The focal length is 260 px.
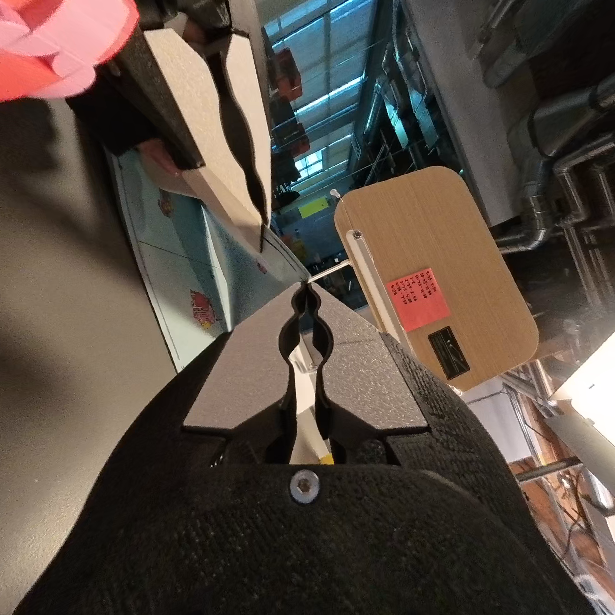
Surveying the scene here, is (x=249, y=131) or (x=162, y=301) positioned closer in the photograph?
(x=249, y=131)

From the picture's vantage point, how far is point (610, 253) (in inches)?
89.21

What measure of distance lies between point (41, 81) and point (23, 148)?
0.089 metres

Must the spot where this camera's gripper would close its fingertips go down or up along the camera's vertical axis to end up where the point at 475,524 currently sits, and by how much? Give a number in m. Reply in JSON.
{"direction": "down", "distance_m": 0.051}

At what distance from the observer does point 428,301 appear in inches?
15.21

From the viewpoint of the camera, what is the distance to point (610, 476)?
1.724 ft

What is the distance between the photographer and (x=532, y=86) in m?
2.345

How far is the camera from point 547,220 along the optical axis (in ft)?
7.417

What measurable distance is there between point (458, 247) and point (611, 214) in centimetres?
280.4

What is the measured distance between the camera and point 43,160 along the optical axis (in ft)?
0.415

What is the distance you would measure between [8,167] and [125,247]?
0.055m

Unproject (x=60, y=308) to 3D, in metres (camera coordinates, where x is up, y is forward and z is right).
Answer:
(0.000, 0.106, -0.102)

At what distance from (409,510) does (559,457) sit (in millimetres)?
5528

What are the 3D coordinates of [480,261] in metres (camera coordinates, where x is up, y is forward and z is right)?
(0.072, 0.407, 0.273)

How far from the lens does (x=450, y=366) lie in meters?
0.374

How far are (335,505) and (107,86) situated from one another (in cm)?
14.9

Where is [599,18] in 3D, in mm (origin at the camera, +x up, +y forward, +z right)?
(2087, 1865, 2108)

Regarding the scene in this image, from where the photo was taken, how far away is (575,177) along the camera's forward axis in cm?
206.4

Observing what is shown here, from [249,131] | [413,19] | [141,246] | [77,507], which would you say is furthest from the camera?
[413,19]

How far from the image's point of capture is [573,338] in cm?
235.9

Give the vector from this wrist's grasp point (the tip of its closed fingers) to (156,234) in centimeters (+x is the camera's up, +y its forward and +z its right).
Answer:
(4.0, 3.5, -11.0)

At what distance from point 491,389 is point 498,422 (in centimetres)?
61.2

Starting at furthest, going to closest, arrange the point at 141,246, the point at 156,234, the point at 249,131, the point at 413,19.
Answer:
the point at 413,19 > the point at 156,234 > the point at 141,246 > the point at 249,131

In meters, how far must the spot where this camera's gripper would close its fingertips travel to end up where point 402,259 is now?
0.286

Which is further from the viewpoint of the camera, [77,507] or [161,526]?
[77,507]

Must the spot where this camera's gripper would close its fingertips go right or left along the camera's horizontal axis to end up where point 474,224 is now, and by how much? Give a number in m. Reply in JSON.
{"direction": "right", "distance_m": 0.270}

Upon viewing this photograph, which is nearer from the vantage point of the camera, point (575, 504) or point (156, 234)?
point (156, 234)
